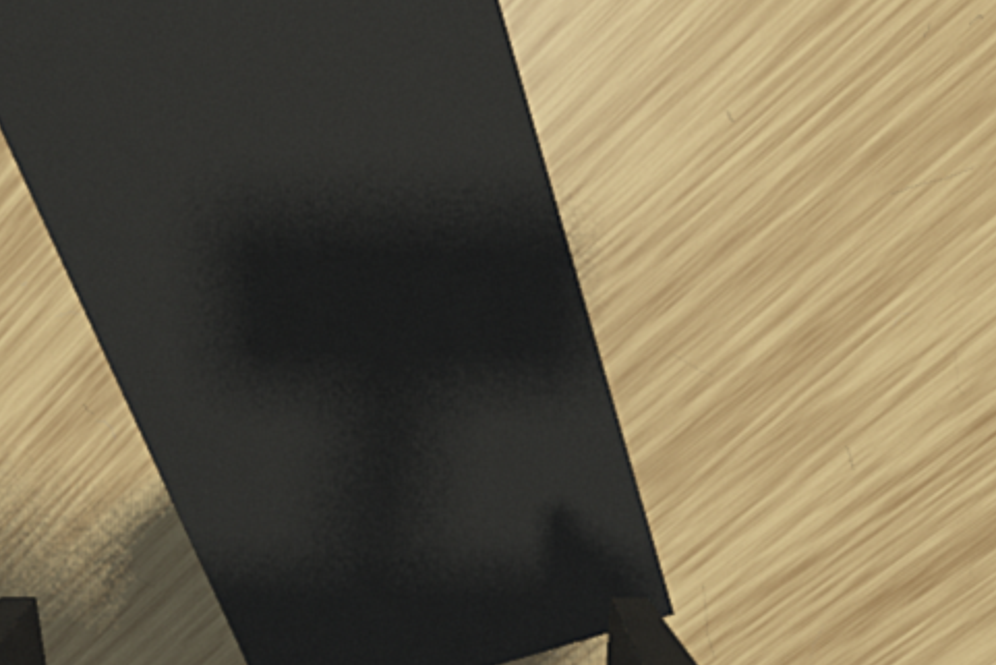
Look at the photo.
Q: Along the approach direction, how far must the gripper still advance to reach the box at x=313, y=264? Roughly is fine. Tell me briefly.
A: 51 millimeters.
Q: Along the approach direction, how far must the gripper still advance to reach the spot at x=303, y=508? Roughly is fine. Tell me briefly.
A: 50 millimeters.
Q: What's the image-vertical offset of the box at x=313, y=264 from the gripper's line in the wrist camera? Roughly is fine. Answer in a sentence.
A: Nudge it 41 millimeters up.
Q: sideways move needed to align with the box at x=313, y=264? Roughly is fine. Tell me briefly.
A: 5 millimeters to the left, more or less.
